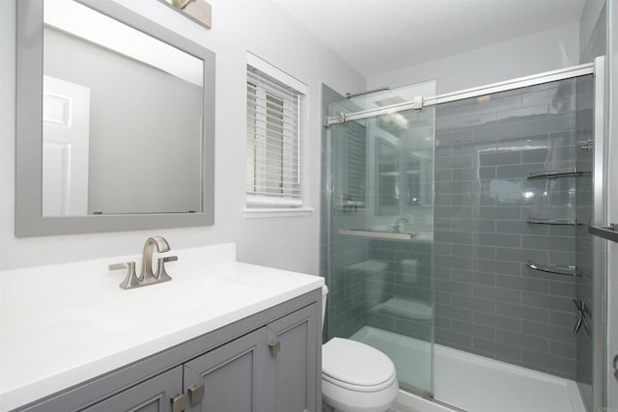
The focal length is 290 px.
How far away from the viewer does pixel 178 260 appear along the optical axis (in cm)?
126

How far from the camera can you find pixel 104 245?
1059mm

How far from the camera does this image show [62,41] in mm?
974

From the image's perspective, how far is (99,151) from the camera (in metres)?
1.07

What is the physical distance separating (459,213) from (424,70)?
1359 millimetres

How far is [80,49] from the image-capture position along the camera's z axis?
102 cm

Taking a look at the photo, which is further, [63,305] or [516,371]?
[516,371]

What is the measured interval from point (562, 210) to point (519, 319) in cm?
88

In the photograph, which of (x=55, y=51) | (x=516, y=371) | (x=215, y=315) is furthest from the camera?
(x=516, y=371)

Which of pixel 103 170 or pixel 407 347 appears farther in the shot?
pixel 407 347

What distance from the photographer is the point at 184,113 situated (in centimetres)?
133

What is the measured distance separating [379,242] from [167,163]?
1.58 metres

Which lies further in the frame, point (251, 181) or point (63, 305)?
point (251, 181)

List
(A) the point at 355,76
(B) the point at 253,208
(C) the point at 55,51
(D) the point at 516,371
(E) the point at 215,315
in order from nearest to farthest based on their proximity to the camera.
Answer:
(E) the point at 215,315
(C) the point at 55,51
(B) the point at 253,208
(D) the point at 516,371
(A) the point at 355,76

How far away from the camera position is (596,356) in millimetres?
1430

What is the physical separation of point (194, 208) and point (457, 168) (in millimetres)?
2149

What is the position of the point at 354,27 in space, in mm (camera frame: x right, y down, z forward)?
(331, -1290, 2080)

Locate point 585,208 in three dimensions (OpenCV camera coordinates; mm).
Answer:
(1706, 18, 1775)

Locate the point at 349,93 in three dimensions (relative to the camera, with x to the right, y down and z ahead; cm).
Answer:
(37, -105, 267)

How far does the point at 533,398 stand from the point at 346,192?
6.03ft

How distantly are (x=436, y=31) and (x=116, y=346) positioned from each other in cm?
261

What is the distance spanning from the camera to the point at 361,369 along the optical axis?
147 cm

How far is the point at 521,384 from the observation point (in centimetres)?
202
